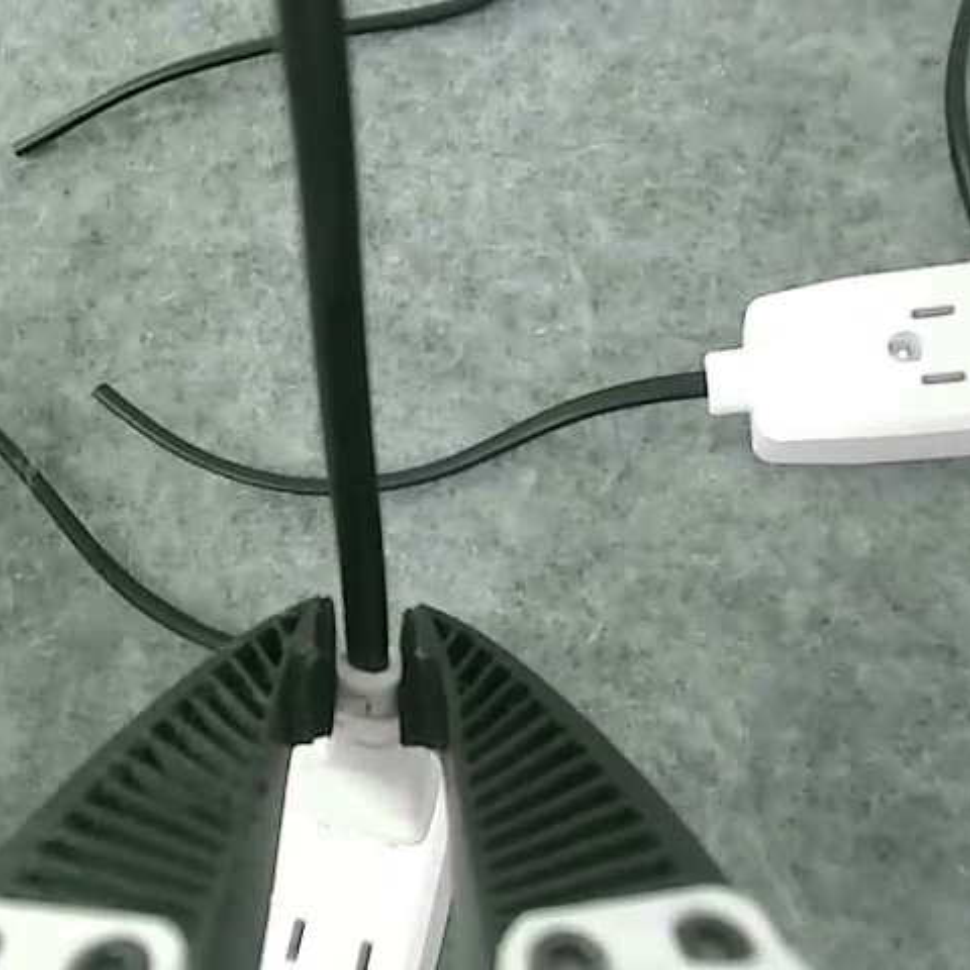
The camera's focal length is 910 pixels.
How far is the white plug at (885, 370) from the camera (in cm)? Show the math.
Actual span ≈ 3.2 cm
Endpoints: (879, 276), (892, 460)
Span in pixels = √((892 − 879)² + (460 − 276)²) = 184 px
Distance = focal length × actual span ÷ span in pixels = 910 × 3.2 ÷ 184 = 15.8 cm
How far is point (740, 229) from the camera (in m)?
0.19
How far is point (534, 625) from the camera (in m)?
0.18
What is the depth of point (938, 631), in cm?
16.2
